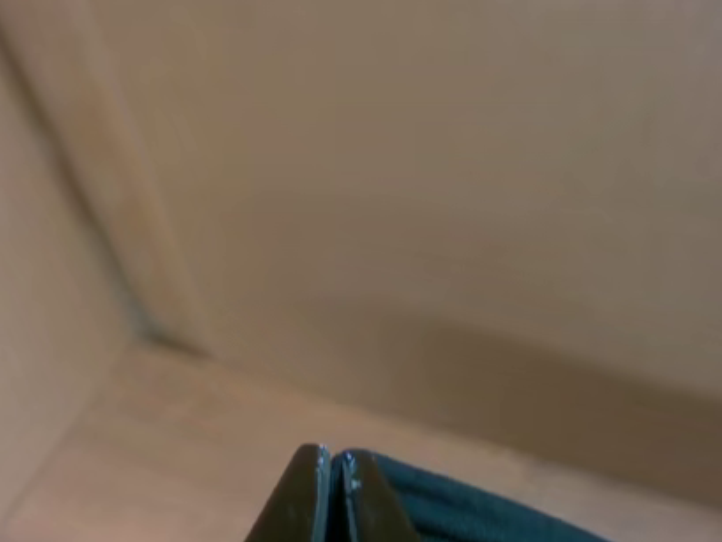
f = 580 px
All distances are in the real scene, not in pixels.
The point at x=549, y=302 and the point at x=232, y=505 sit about 39.5cm from each other.
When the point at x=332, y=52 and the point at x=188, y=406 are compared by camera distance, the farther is the point at x=188, y=406.
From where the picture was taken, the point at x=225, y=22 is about 32.9cm away.
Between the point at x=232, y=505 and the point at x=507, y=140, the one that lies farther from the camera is the point at x=232, y=505.
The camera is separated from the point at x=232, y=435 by 66.1cm.
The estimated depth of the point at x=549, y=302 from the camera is 43.1cm.
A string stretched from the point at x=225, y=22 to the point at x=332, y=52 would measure 6.6cm.
